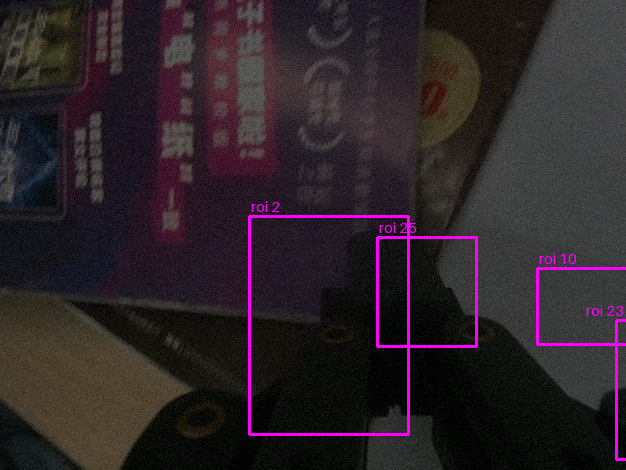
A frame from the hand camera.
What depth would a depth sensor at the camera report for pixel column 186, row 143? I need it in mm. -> 139 mm.
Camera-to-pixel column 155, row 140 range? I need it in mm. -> 143 mm.
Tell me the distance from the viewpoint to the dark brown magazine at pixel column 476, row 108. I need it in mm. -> 121 mm.
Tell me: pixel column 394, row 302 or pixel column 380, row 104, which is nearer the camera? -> Pixel column 394, row 302.
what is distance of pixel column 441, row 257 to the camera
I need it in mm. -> 117 mm.
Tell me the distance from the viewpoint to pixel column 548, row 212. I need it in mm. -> 111 mm.
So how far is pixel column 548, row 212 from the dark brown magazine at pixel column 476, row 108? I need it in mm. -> 36 mm.
